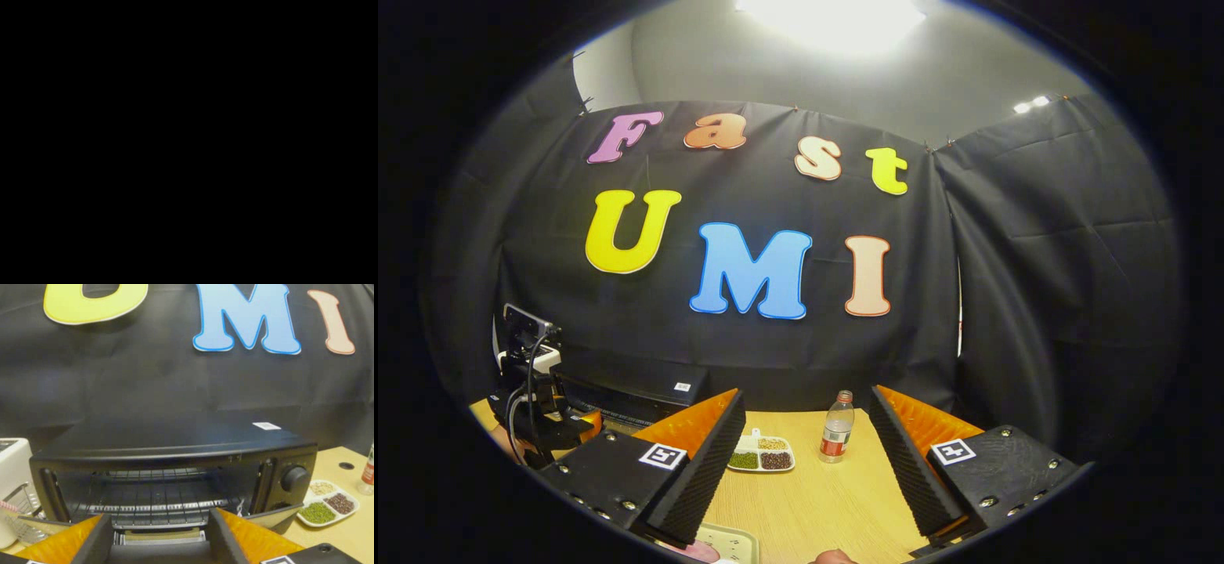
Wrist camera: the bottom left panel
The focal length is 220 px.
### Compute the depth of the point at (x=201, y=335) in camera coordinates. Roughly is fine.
20 in

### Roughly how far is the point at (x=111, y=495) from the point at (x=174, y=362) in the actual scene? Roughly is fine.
15 in

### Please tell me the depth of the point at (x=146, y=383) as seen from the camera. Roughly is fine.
20 in

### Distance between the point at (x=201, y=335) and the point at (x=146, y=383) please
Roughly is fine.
8 in

